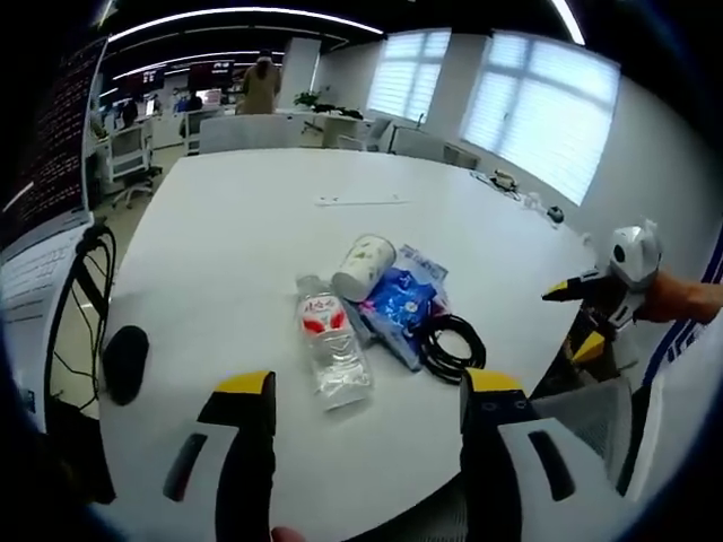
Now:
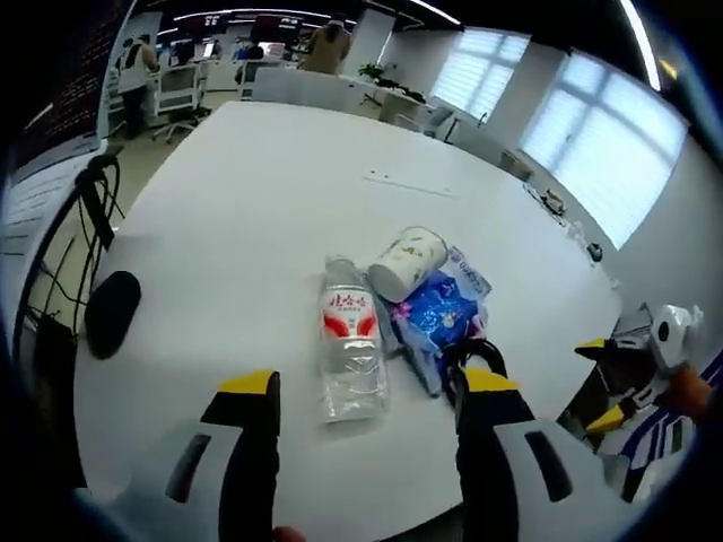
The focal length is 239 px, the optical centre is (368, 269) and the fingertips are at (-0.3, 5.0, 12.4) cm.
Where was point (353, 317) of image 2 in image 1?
[325, 316]
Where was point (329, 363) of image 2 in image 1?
[318, 361]
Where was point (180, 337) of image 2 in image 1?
[187, 368]
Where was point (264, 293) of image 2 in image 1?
[251, 317]
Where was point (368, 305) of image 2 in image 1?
[336, 305]
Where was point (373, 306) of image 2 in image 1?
[341, 305]
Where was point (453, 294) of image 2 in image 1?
[411, 283]
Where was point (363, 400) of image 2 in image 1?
[350, 383]
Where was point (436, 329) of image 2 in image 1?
[401, 314]
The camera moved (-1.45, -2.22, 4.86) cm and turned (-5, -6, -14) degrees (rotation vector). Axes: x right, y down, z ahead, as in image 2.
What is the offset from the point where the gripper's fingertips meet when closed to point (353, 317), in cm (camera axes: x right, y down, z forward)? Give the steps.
In image 1: (325, 316)
Lens distortion: small
Corrected for the turn = (325, 316) rotated by (5, 6, 14) degrees = (343, 286)
Shift in y = 286 - 317 = -31 px
Pixels from centre = 286 - 269 = 17 px
Depth = (focal length · move down - pixels from centre · move ahead) / shift = (239 · (-2.22) - 17 · 4.86) / (-31) = (-530.58 - 82.62) / (-31) = -613.2 / (-31) = 19.8 cm
Right of the camera = (x - centre x) · depth / focal length = (353 - 368) · 19.8 / 239 = -1.2 cm
Down from the camera = (y - centre y) · depth / focal length = (317 - 269) · 19.8 / 239 = 4.0 cm
Offset = (right, down, depth) - fingertips = (-1.2, 4.0, 19.8) - (-0.3, 5.0, 12.4) = (-0.9, -1.0, 7.4) cm
Between the fingers? no
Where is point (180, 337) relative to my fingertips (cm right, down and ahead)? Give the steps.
In image 1: (187, 368)
Lens distortion: too large to triangulate
Depth by eye ≈ 17.0 cm
Right of the camera ≈ -18.2 cm
Down from the camera ≈ 6.5 cm
Offset = (right, down, depth) - fingertips = (-18.2, 6.5, 17.0) - (-0.3, 5.0, 12.4) = (-17.9, 1.5, 4.6) cm
Between the fingers? no
